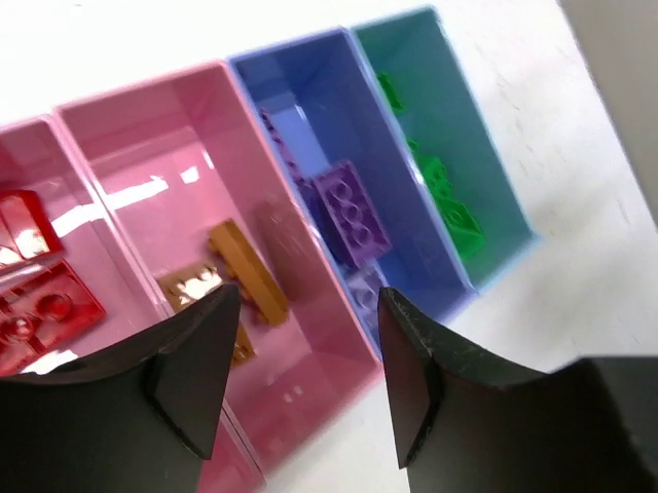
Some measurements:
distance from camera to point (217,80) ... 0.186m
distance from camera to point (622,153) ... 0.478m
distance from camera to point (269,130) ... 0.242m
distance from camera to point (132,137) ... 0.208m
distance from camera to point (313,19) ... 0.293m
